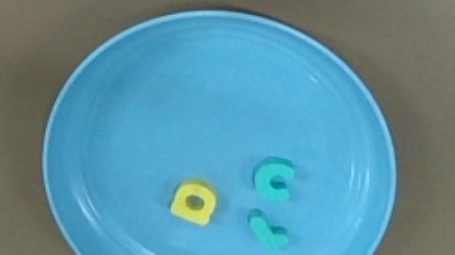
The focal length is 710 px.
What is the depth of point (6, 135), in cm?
43.8
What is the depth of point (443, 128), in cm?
38.8
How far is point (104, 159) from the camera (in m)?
0.43
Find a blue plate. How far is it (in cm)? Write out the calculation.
Position in the image: (212, 93)
Edge pixels: (44, 168), (395, 168)
Size in pixels = 395 - 44 = 351 px
Physical size ≈ 19.6 cm
Depth = focal length · physical size / size in pixels = 710 · 19.6 / 351 = 39.6 cm
